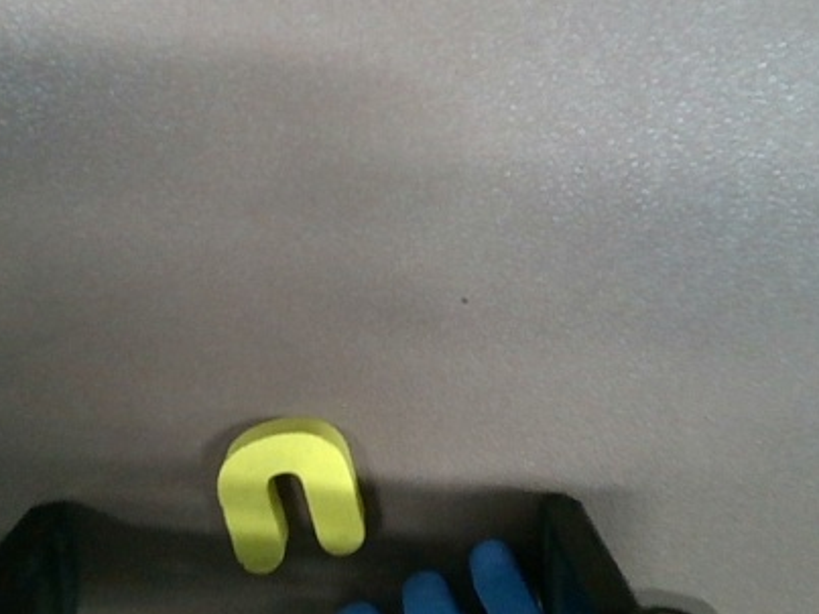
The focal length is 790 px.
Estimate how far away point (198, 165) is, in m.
0.136
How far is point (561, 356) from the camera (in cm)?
14.1
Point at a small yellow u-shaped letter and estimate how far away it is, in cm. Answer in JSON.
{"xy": [305, 448], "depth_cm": 13.5}
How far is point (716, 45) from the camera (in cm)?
13.4
